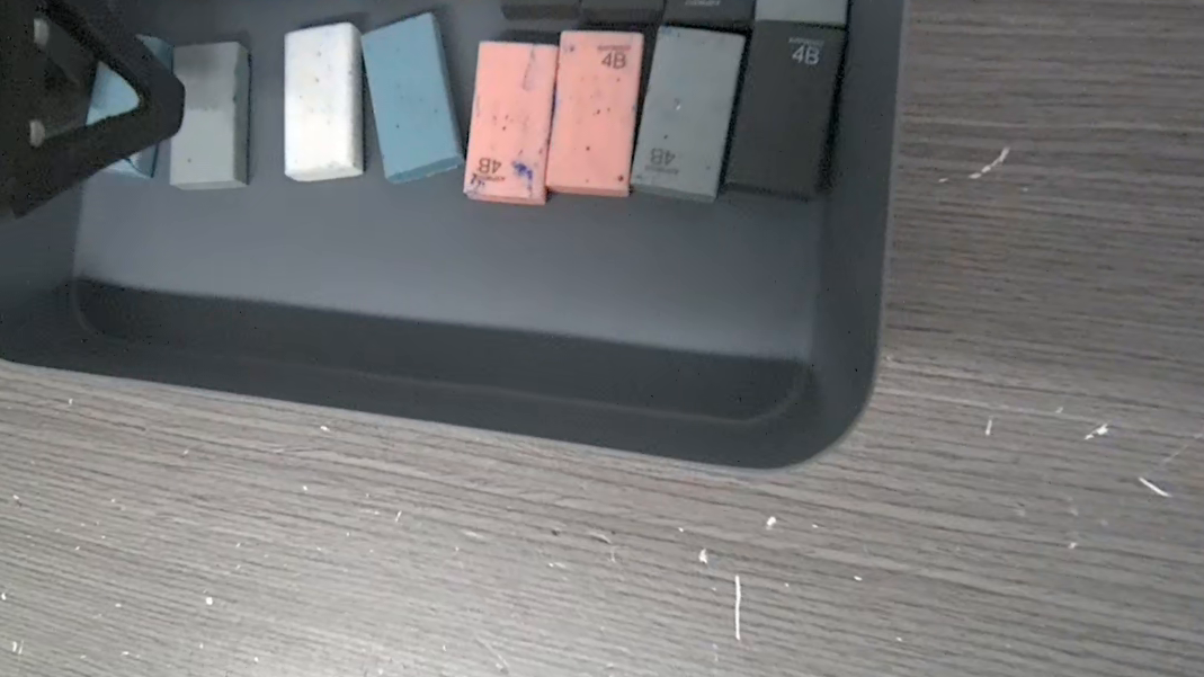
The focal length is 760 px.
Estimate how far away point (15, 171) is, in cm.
17.8
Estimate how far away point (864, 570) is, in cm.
21.2
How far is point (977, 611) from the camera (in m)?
0.204
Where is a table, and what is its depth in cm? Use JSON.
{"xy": [511, 640], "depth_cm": 23.4}
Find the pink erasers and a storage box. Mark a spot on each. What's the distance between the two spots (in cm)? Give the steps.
Pink erasers: at (592, 114), depth: about 22.6 cm
Storage box: at (452, 358), depth: about 24.3 cm
Offset across the image: about 8.1 cm
Depth offset = 24.3 - 22.6 = 1.7 cm
Straight-line distance = sqrt(offset across the image^2 + depth offset^2) = sqrt(8.1^2 + 1.7^2) = 8.3 cm
